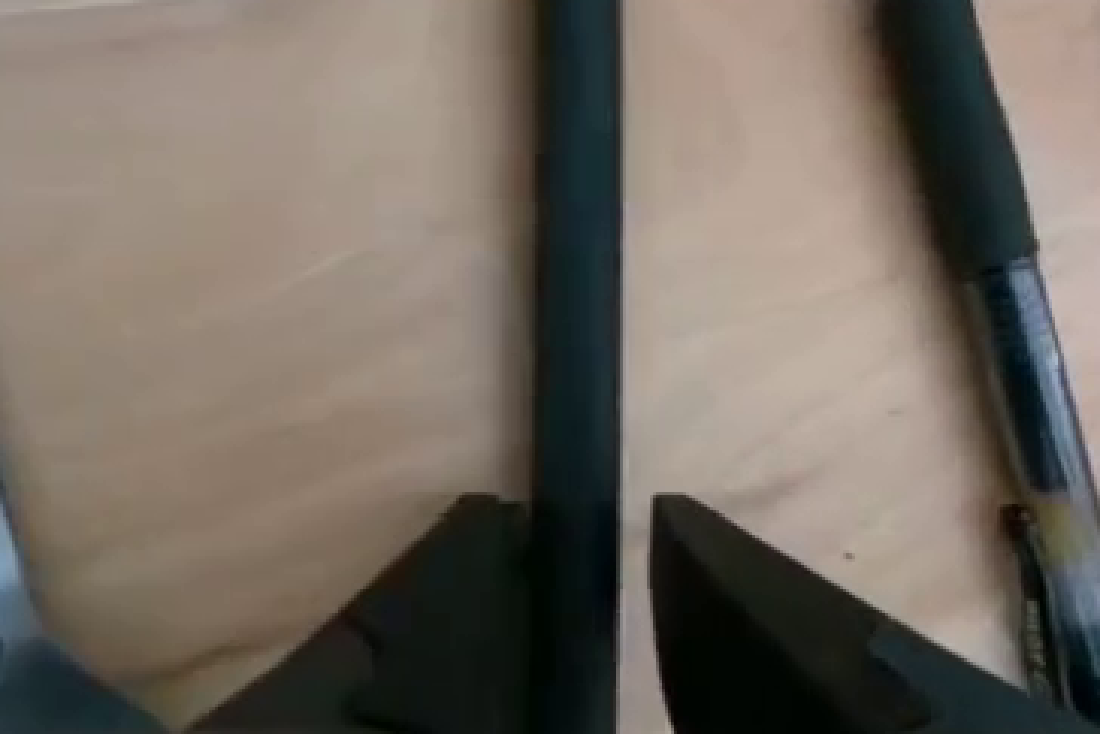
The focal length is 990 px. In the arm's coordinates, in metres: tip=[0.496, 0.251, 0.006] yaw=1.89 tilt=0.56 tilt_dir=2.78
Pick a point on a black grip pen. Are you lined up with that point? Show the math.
Black grip pen: pixel (992, 270)
Spot straight below the gripper: (570, 528)
Offset right in the image ≈ 0.045 m
Offset up in the image ≈ 0.029 m
Image right, in the arm's axes = (cos(yaw), sin(yaw)) = (cos(1.89), sin(1.89)) = (-0.314, 0.949)
Image up, in the arm's axes = (-sin(yaw), cos(yaw)) = (-0.949, -0.314)
Move = offset right × image right + offset up × image up = 0.045 × (-0.314, 0.949) + 0.029 × (-0.949, -0.314) = (-0.042, 0.034) m
New position = tip + move = (0.496, 0.251) + (-0.042, 0.034) = (0.454, 0.285) m
Length of the move = √((-0.042)² + 0.034²) = 0.054 m
Lined up (within 0.02 m)? 0.054 ≥ 0.02, so no
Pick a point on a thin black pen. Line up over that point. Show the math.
Thin black pen: pixel (575, 270)
Spot straight below the gripper: (570, 528)
Offset right in the image ≈ -0.008 m
Offset up in the image ≈ 0.026 m
Image right, in the arm's axes = (cos(yaw), sin(yaw)) = (cos(1.89), sin(1.89)) = (-0.314, 0.949)
Image up, in the arm's axes = (-sin(yaw), cos(yaw)) = (-0.949, -0.314)
Move = offset right × image right + offset up × image up = -0.008 × (-0.314, 0.949) + 0.026 × (-0.949, -0.314) = (-0.022, -0.016) m
New position = tip + move = (0.496, 0.251) + (-0.022, -0.016) = (0.474, 0.235) m
Length of the move = √((-0.022)² + (-0.016)²) = 0.027 m
Already lined up (within 0.02 m)? 0.027 ≥ 0.02, so no
